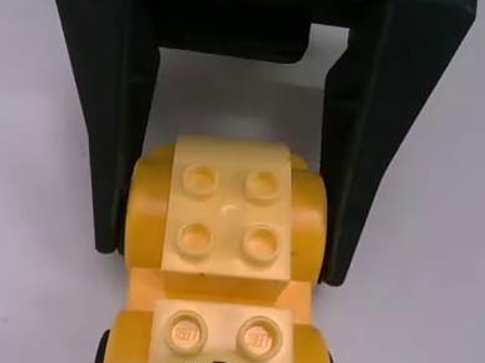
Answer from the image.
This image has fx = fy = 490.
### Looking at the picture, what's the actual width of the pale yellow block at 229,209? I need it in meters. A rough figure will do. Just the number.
0.03

